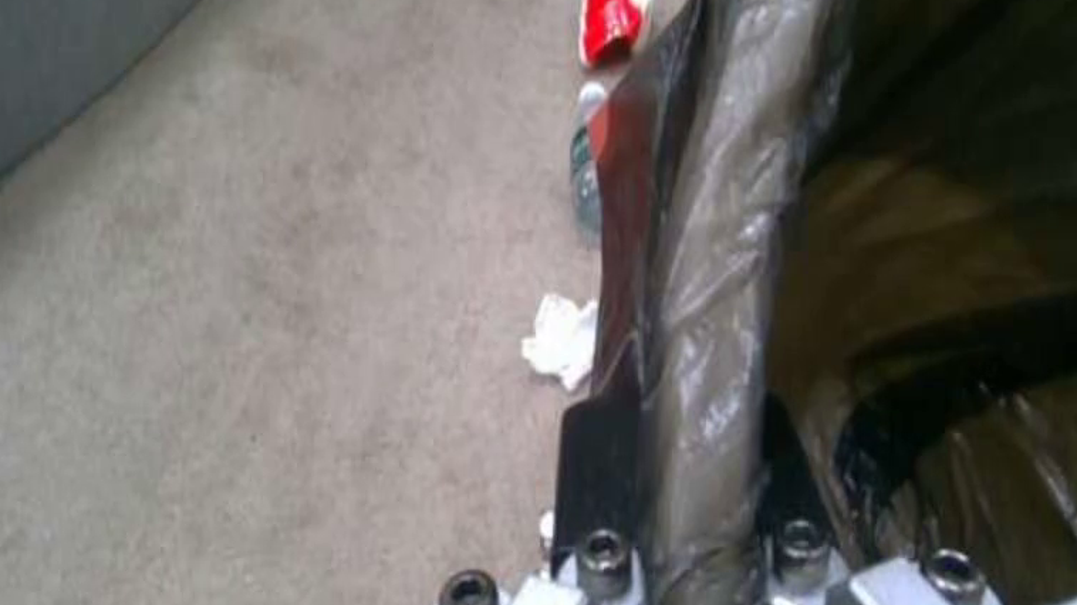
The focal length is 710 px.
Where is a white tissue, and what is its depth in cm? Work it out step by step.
Pixel: (561, 335)
Edges: (554, 378), (562, 297)
Size in the image = sqrt((562 - 554)^2 + (378 - 297)^2) = 81 px
True size ≈ 7.1 cm
Depth = focal length * true size / size in the image = 710 * 7.1 / 81 = 62.2 cm
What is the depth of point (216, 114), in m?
0.758
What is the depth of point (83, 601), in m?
0.448
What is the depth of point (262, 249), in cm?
64.9
